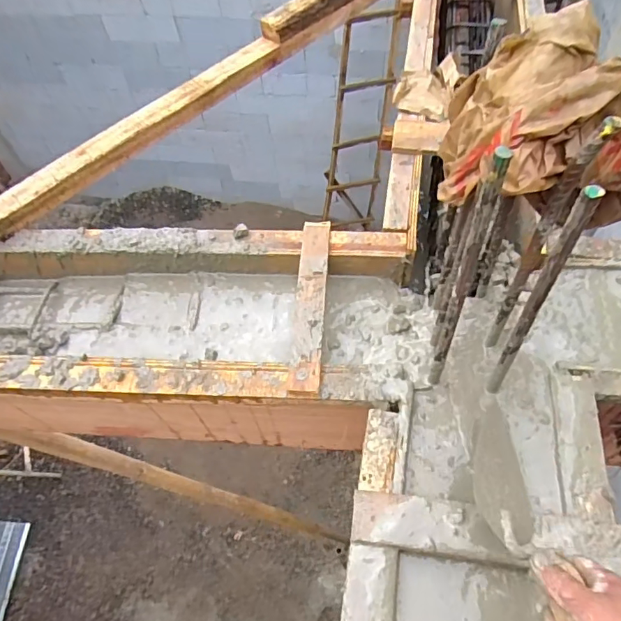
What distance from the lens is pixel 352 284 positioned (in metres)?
0.787

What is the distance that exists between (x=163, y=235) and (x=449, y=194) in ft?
1.587

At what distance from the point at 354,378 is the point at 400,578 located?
0.761ft

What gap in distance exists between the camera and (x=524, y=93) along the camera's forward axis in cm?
40.9

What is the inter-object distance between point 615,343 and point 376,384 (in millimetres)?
322

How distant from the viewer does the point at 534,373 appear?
635mm

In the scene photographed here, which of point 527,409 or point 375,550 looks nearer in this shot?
point 375,550

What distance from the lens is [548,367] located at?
0.641 meters

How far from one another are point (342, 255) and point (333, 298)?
70 mm

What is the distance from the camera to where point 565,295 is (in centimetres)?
70.1

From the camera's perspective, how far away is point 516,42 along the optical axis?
1.444 feet

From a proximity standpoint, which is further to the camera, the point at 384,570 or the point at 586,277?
the point at 586,277

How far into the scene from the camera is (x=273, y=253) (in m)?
0.756

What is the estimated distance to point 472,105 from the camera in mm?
498

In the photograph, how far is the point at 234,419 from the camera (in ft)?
2.798

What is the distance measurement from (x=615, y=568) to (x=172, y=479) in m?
1.527

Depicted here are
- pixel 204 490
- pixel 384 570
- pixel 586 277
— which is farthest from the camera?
pixel 204 490

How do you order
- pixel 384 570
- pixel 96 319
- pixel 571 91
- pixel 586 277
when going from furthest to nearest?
pixel 96 319 → pixel 586 277 → pixel 384 570 → pixel 571 91

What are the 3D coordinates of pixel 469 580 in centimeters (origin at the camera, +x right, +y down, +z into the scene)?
(16.8, 28.6, 52.2)

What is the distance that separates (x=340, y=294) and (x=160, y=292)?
0.294 meters

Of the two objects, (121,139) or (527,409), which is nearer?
(527,409)

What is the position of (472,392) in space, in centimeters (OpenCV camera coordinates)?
(20.8, 10.5, 63.4)

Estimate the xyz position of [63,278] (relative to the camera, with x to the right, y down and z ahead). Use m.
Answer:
(-0.422, -0.055, 0.842)
